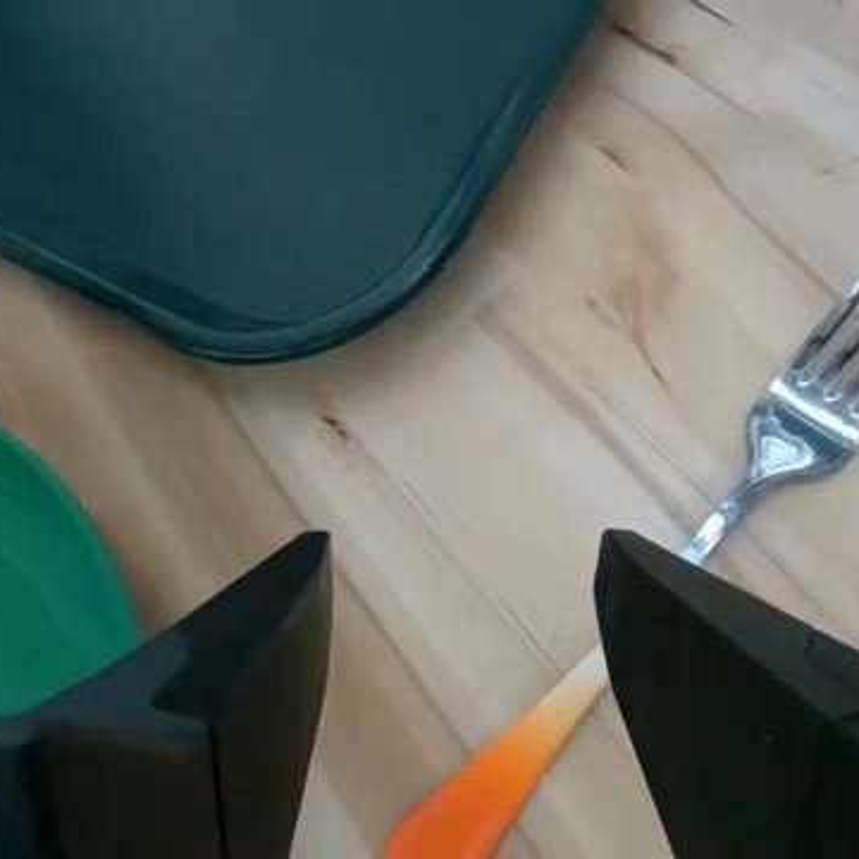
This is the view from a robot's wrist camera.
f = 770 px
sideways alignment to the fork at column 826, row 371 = Right: 0.108 meters.
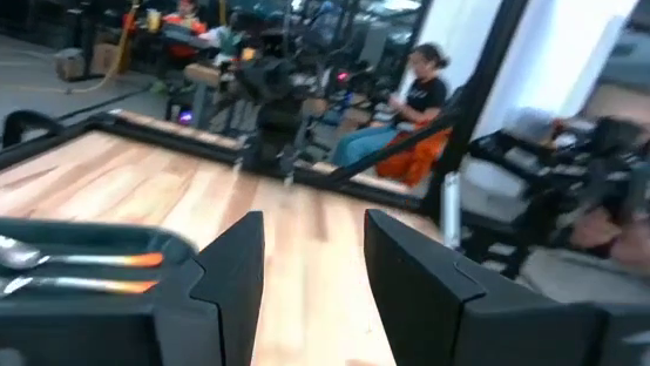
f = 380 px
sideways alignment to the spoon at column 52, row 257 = Left: 0.247 meters.
